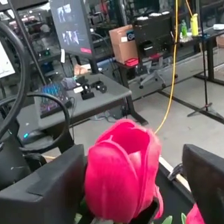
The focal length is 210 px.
Measure the sideways offset of the red tulip at x=121, y=172 from the jaws. Report lengths in centimeters.
Answer:
0.9 cm to the left.
Tell me the distance from the camera to the red tulip at x=121, y=172. Report lengths in centimeters.
Answer:
8.2 cm.
